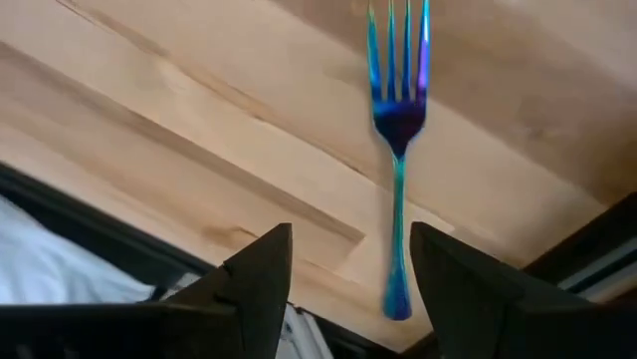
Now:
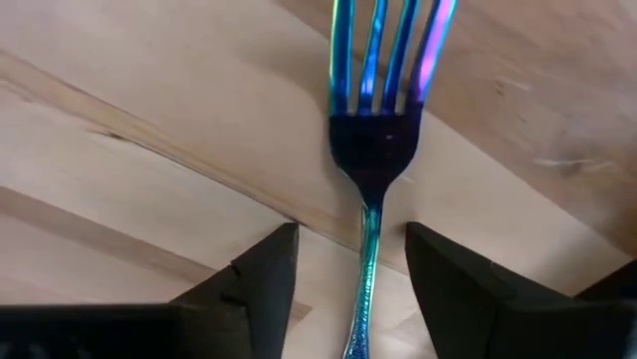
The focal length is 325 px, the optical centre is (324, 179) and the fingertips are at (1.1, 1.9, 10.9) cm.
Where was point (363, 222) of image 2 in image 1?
[395, 170]
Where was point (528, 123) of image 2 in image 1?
[496, 101]
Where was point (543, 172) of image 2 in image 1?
[515, 136]
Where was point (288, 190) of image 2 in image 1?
[349, 148]
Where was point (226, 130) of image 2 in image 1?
[316, 112]
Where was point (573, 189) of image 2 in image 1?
[542, 149]
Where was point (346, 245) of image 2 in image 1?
[385, 187]
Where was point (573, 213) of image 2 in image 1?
[547, 167]
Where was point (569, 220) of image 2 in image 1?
[545, 174]
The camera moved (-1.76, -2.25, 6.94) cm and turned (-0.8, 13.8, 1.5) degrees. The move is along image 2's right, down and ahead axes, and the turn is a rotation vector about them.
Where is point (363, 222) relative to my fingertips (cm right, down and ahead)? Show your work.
Match in image 1: (395, 170)
Lens distortion: small
Without the rotation = (395, 170) rotated by (0.8, -13.8, -1.5) degrees = (315, 165)
Shift in y = 165 − 222 = -57 px
Pixels from centre = 165 − 179 = -14 px
Depth = (focal length × move down − pixels from centre × move ahead) / shift = (325 × (-2.25) − (-14) × 6.94) / (-57) = (-731.25 − (-97.16)) / (-57) = -634.09 / (-57) = 11.1 cm
Right of the camera = (x − centre x) × depth / focal length = (363 − 324) × 11.1 / 325 = 1.3 cm
Down from the camera = (y − centre y) × depth / focal length = (222 − 179) × 11.1 / 325 = 1.5 cm
From the fingertips = (right, down, depth) − fingertips = (1.3, 1.5, 11.1) − (1.1, 1.9, 10.9) = (0.2, -0.4, 0.2) cm
Would closing now pinch that exact spot? yes
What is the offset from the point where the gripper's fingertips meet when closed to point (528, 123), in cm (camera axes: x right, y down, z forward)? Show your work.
Match in image 1: (496, 101)
Lens distortion: small
Without the rotation = (496, 101) rotated by (0.8, -13.8, -1.5) degrees = (404, 100)
Shift in x = 404 − 528 = -124 px
Pixels from centre = 404 − 324 = 80 px
Depth = (focal length × move right − pixels from centre × move ahead) / shift = (325 × (-1.76) − 80 × 6.94) / (-124) = (-572 − 555.2) / (-124) = -1127.2 / (-124) = 9.1 cm
Right of the camera = (x − centre x) × depth / focal length = (528 − 324) × 9.1 / 325 = 5.7 cm
Down from the camera = (y − centre y) × depth / focal length = (123 − 179) × 9.1 / 325 = -1.6 cm
From the fingertips = (right, down, depth) − fingertips = (5.7, -1.6, 9.1) − (1.1, 1.9, 10.9) = (4.6, -3.5, -1.8) cm
Would closing now pinch that exact spot? no
